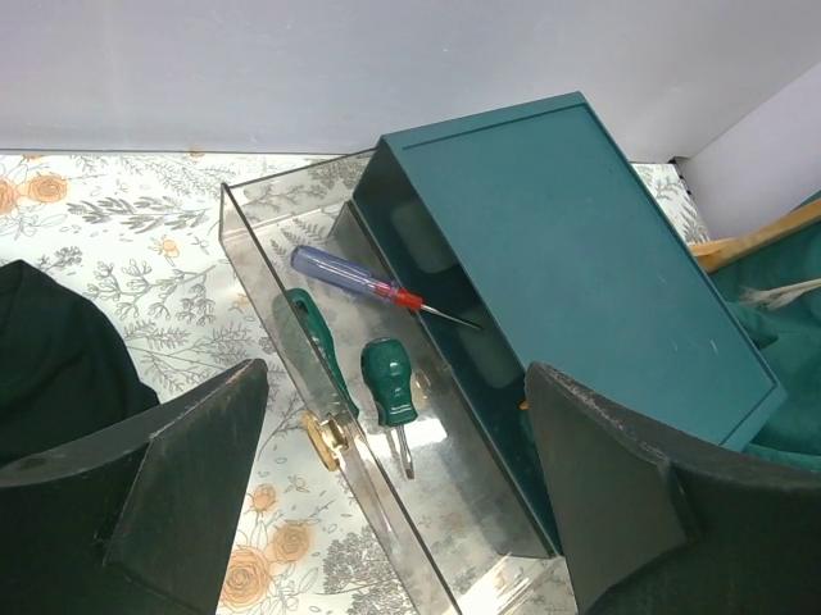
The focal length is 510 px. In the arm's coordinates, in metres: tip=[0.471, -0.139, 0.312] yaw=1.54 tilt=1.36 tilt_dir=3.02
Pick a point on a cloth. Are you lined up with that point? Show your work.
Cloth: at (69, 383)
Where the gripper would land if lowered straight down: (252, 488)
Offset right in the image ≈ -0.136 m
Offset up in the image ≈ 0.057 m
Image right, in the arm's axes = (cos(yaw), sin(yaw)) = (cos(1.54), sin(1.54)) = (0.031, 1.000)
Image up, in the arm's axes = (-sin(yaw), cos(yaw)) = (-1.000, 0.031)
Move = offset right · image right + offset up · image up = -0.136 · (0.031, 1.000) + 0.057 · (-1.000, 0.031) = (-0.061, -0.134) m
Goal = tip + move = (0.471, -0.139) + (-0.061, -0.134) = (0.410, -0.273) m
Length of the move = √((-0.061)² + (-0.134)²) = 0.147 m
Lined up (within 0.02 m)? 0.147 ≥ 0.02, so no
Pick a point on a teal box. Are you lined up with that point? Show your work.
Teal box: at (511, 214)
Where the gripper would land if lowered straight down: (252, 488)
Offset right in the image ≈ 0.138 m
Offset up in the image ≈ 0.184 m
Image right, in the arm's axes = (cos(yaw), sin(yaw)) = (cos(1.54), sin(1.54)) = (0.031, 1.000)
Image up, in the arm's axes = (-sin(yaw), cos(yaw)) = (-1.000, 0.031)
Move = offset right · image right + offset up · image up = 0.138 · (0.031, 1.000) + 0.184 · (-1.000, 0.031) = (-0.180, 0.144) m
Goal = tip + move = (0.471, -0.139) + (-0.180, 0.144) = (0.291, 0.005) m
Length of the move = √((-0.180)² + 0.144²) = 0.231 m
Lined up (within 0.02 m)? 0.231 ≥ 0.02, so no
